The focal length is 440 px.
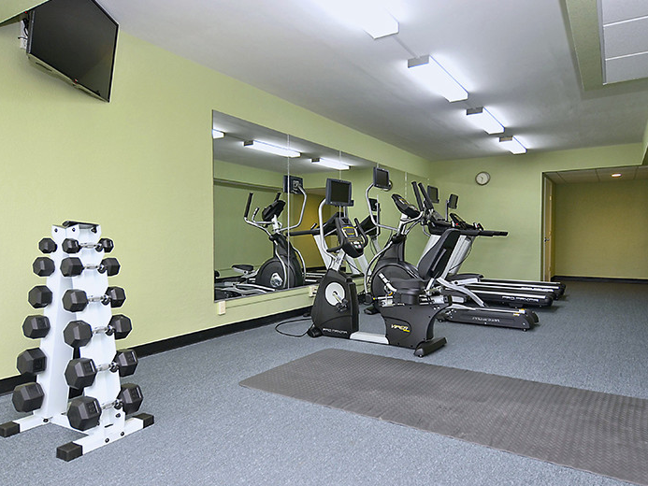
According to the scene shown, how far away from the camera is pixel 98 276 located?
7.39ft

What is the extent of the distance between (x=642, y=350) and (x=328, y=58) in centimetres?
388

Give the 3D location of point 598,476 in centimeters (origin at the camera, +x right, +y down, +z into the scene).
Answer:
(115, 98, 185)

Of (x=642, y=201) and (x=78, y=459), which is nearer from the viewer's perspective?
(x=78, y=459)

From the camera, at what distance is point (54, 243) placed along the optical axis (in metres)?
2.31

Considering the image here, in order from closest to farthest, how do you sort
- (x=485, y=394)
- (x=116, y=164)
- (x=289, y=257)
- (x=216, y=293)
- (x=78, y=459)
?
(x=78, y=459), (x=485, y=394), (x=116, y=164), (x=216, y=293), (x=289, y=257)

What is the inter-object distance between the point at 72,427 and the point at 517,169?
28.5ft

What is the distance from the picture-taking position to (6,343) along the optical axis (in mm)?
2824

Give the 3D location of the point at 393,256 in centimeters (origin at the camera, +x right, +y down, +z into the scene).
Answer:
(95, 19, 605)

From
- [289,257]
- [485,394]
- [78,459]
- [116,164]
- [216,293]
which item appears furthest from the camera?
[289,257]

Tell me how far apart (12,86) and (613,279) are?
1200 cm

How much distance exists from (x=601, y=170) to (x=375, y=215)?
16.3 feet

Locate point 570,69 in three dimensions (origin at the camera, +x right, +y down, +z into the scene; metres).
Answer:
(2.42, -1.70, 4.34)

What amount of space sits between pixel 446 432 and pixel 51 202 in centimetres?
296

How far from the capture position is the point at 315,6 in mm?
3109

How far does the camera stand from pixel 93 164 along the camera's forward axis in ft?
10.9

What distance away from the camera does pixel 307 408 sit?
8.45 ft

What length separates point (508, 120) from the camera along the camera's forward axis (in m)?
6.28

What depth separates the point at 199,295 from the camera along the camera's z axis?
4.22m

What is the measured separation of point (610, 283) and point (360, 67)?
9.02 meters

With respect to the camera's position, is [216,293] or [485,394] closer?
[485,394]

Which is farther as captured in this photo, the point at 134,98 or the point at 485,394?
the point at 134,98

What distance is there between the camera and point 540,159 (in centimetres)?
856
